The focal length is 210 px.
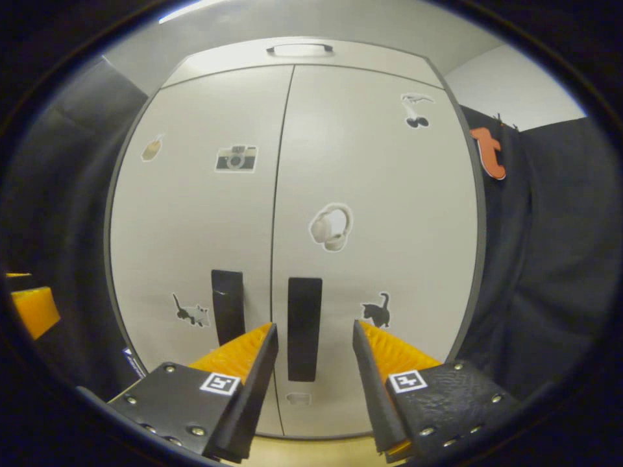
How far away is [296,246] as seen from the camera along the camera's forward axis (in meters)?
0.179

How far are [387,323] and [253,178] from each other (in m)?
0.204

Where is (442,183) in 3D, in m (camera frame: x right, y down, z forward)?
(0.140, -0.062, 0.186)

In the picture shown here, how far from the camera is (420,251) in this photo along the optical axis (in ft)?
0.597

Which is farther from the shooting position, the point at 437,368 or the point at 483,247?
the point at 483,247

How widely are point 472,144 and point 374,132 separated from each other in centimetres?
14.8

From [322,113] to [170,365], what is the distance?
0.261 metres

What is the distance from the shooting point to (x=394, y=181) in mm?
184

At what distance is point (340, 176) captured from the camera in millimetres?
183

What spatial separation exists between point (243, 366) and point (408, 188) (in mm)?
210

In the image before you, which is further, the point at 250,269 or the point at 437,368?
the point at 250,269

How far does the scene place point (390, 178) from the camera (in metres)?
0.184

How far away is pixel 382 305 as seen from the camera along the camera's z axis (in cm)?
17.8

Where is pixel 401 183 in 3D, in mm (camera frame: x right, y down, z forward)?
(88, -56, 184)

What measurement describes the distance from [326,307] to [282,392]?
138 mm

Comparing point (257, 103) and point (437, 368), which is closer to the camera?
point (437, 368)

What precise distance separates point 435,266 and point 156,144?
355 mm

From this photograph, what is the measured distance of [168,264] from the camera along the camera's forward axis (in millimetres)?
172

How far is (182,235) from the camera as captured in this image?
175mm

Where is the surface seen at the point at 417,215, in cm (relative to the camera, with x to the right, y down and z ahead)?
(10.3, -2.0, 18.3)

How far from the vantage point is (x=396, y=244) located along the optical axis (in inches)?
7.14
